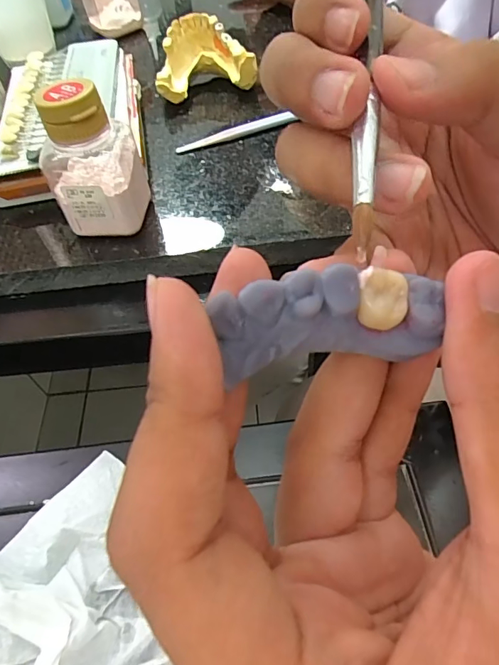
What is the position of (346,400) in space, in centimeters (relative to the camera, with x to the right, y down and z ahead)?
(2.2, 1.5, 10.0)

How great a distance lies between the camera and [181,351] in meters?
0.068

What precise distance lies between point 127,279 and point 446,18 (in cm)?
35.3

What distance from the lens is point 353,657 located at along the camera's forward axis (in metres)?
0.068

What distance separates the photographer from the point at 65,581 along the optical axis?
0.692ft

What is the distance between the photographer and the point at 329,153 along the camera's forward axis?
10.5 cm

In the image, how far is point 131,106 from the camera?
12.03 inches

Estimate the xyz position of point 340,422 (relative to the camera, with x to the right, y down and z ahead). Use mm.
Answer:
(20, 20, 100)

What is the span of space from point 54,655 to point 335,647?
0.164 meters

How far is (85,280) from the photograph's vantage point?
0.251m

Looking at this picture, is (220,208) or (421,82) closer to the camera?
(421,82)

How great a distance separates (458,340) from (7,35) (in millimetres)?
439

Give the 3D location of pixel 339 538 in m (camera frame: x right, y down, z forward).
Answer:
(0.020, 0.045, 0.098)

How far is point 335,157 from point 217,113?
252mm

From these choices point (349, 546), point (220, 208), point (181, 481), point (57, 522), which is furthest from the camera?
point (220, 208)

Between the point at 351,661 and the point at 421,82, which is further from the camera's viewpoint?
the point at 421,82

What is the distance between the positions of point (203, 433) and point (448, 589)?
0.051 metres

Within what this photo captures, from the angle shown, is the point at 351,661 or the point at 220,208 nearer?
the point at 351,661

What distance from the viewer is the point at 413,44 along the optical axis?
0.130m

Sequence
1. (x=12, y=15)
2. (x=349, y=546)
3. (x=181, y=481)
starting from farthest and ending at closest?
(x=12, y=15), (x=349, y=546), (x=181, y=481)

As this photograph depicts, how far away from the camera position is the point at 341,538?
0.323ft

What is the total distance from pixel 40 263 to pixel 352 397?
206mm

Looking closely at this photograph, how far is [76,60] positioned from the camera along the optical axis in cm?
32.8
